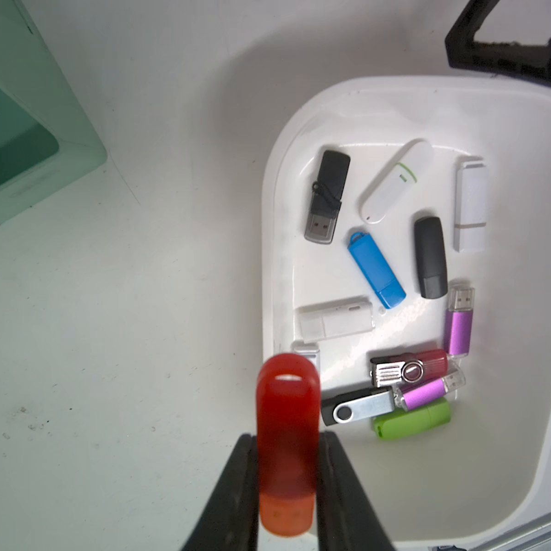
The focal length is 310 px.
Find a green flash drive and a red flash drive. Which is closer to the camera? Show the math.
Green flash drive: at (395, 425), depth ~ 22.9 cm
Red flash drive: at (288, 385), depth ~ 8.1 cm
Depths: 8.1 < 22.9
Answer: red flash drive
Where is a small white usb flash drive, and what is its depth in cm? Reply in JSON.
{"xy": [471, 180], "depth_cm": 20.4}
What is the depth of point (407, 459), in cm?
22.4
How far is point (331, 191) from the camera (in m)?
0.196
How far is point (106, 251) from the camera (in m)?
0.210
